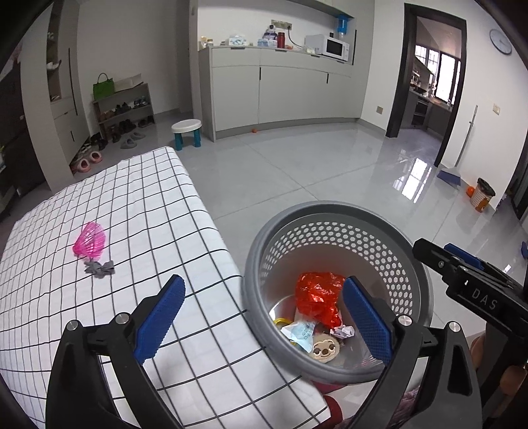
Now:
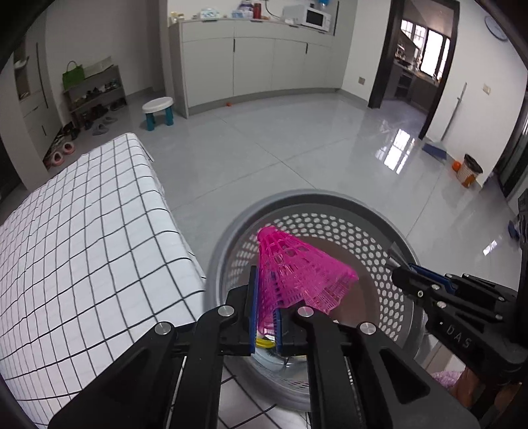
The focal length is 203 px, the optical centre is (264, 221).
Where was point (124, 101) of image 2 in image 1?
[152, 119]
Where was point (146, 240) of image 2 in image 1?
[190, 233]
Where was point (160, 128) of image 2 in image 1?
[188, 148]
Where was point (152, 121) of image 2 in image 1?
[180, 141]
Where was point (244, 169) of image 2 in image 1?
[268, 193]
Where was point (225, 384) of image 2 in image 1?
[256, 354]
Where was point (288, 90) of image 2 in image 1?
[310, 119]
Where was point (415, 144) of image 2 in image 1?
[431, 172]
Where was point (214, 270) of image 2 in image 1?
[255, 255]
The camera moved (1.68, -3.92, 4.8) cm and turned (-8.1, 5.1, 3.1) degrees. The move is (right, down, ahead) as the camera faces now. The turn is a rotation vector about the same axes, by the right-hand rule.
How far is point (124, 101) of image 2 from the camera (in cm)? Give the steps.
In image 1: (152, 119)
Lens distortion: too large to triangulate
Depth ≈ 179.4 cm
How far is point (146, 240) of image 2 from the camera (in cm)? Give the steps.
In image 1: (190, 233)
Lens distortion: too large to triangulate
Depth ≈ 22.7 cm
